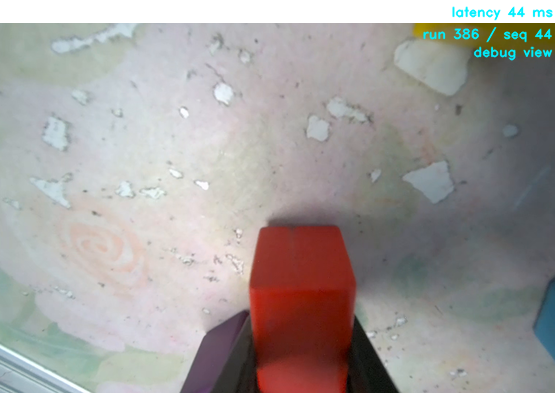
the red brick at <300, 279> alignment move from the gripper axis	Right 0.1 centimeters, then up 3.5 centimeters
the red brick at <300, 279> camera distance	6.8 centimeters
